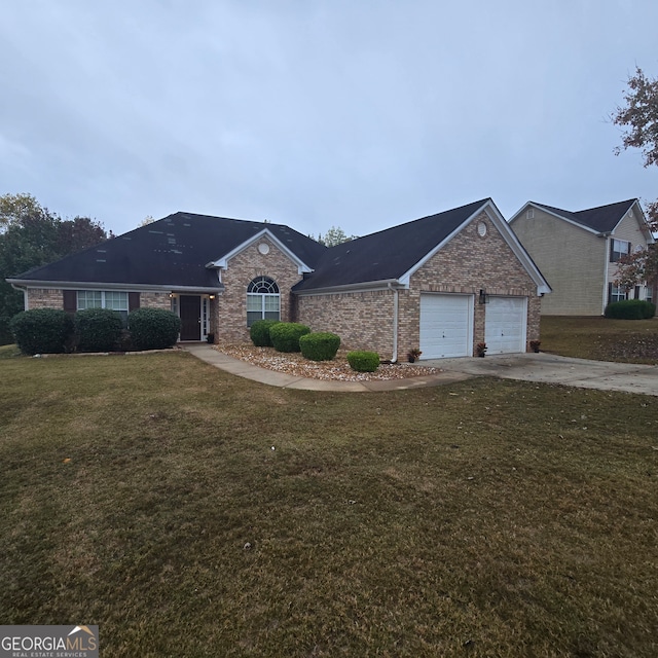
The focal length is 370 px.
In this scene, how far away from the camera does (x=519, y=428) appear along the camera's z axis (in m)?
5.52

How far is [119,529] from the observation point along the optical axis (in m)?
2.96

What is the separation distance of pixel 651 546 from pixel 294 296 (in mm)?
16046

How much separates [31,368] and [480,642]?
12527mm

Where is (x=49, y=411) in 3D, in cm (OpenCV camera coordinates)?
(-475, 141, 624)

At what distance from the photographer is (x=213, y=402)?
6.91 m

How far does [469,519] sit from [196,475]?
2.71 meters

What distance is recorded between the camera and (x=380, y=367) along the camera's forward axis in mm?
11117

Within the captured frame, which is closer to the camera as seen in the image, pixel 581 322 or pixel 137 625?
pixel 137 625

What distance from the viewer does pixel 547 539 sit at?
282cm

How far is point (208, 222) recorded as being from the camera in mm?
20344

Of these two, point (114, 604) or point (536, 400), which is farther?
point (536, 400)

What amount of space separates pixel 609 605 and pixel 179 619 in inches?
99.3

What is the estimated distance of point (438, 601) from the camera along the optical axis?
220 cm

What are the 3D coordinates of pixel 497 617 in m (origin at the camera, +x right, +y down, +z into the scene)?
(0.96, 1.64, 2.09)

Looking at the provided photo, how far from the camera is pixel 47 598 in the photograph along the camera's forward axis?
2262 millimetres

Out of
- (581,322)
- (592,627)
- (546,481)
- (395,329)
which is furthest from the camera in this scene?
(581,322)

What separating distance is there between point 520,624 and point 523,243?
99.6ft

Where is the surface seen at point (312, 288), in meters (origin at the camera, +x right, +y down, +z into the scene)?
(-0.74, -1.78, 16.05)

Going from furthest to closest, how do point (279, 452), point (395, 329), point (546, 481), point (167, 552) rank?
point (395, 329) → point (279, 452) → point (546, 481) → point (167, 552)

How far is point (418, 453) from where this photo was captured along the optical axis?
4.51m

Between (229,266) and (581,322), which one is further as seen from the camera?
(581,322)

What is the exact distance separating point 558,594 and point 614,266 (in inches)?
1111
